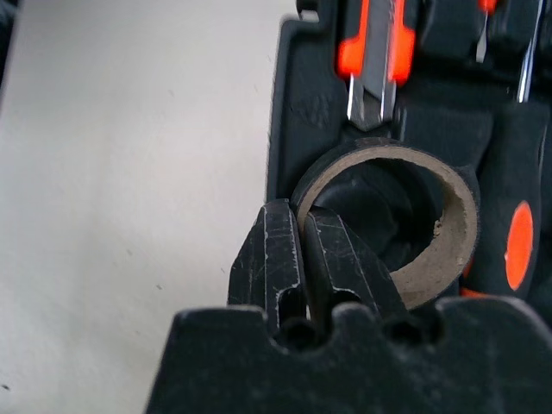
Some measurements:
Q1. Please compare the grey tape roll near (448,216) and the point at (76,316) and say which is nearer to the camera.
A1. grey tape roll near (448,216)

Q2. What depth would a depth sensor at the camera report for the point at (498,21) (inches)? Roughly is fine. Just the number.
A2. 5

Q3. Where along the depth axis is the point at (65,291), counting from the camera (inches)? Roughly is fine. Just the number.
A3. 6

